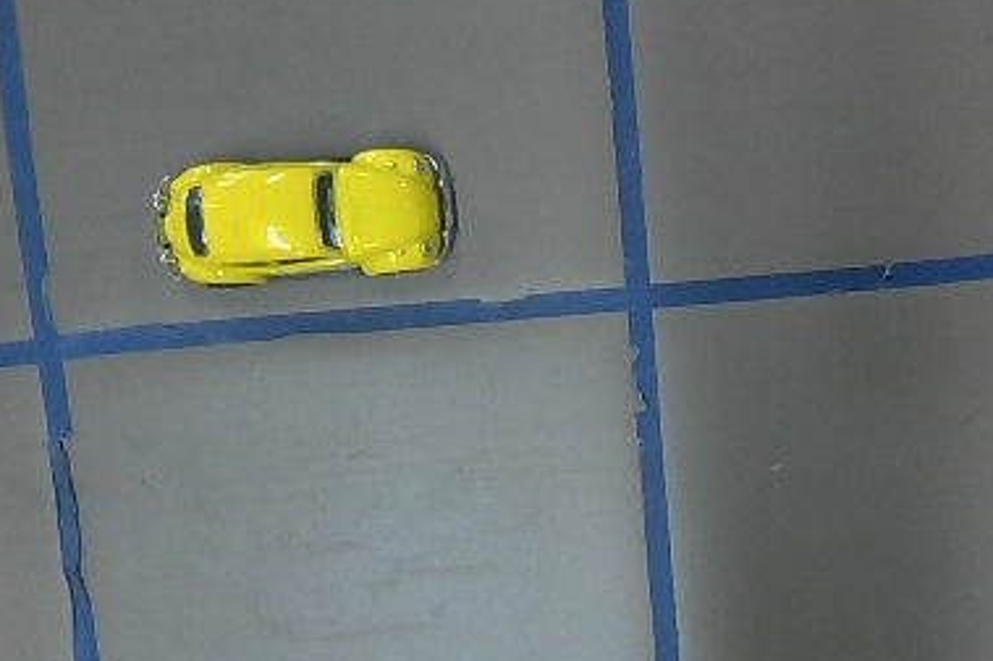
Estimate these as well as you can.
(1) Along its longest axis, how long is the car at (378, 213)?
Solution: 11.2 centimetres
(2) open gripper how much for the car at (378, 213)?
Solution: 4.1 centimetres
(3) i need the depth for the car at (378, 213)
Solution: 45.9 centimetres
